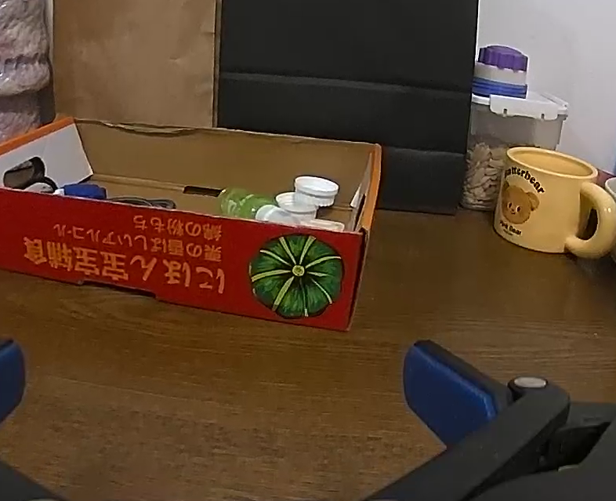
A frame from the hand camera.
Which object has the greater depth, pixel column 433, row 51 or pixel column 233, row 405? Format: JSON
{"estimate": "pixel column 433, row 51"}
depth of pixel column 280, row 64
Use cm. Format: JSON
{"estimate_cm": 55.8}
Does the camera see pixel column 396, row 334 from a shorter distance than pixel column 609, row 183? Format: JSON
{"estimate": true}
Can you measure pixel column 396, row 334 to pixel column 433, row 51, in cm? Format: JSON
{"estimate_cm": 30.1}
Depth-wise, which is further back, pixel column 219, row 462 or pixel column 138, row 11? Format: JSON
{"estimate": "pixel column 138, row 11"}
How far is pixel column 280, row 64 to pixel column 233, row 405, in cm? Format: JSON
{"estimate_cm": 36.8}
